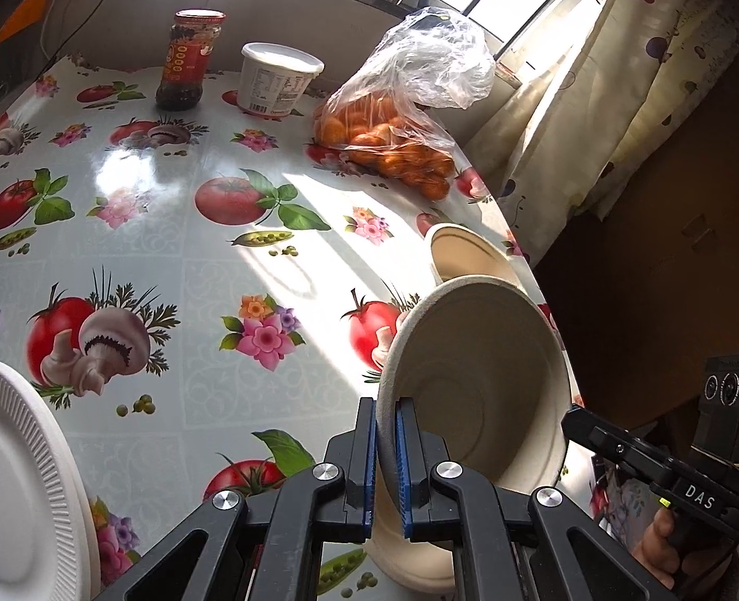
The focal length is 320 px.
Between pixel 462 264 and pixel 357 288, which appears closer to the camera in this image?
pixel 357 288

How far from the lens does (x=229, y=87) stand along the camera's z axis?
395 millimetres

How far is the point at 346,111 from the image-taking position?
1.201 feet

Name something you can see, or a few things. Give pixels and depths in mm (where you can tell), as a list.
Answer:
- curtain [595,120]: 425 mm
- table [184,267]: 210 mm
- red sauce jar [187,59]
- white tub [277,81]: 332 mm
- beige paper bowl [484,392]: 175 mm

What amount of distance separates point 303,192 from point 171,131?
0.19 meters

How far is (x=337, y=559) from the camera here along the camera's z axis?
0.15 metres

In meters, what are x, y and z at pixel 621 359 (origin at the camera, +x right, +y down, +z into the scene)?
(0.773, 0.164, 0.757)

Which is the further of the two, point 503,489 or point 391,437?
point 391,437

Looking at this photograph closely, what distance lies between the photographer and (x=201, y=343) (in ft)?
0.62

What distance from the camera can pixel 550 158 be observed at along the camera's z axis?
50.0 centimetres

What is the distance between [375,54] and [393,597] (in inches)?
21.09

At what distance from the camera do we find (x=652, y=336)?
673mm

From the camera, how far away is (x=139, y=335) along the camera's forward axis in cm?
16.9

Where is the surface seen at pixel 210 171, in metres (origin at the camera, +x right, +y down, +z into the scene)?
(-0.158, -0.131, 0.276)

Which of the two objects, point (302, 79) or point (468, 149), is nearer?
point (302, 79)

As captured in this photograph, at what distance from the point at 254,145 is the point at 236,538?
37.7 centimetres

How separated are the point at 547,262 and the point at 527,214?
48.3cm

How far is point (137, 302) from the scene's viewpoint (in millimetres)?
179
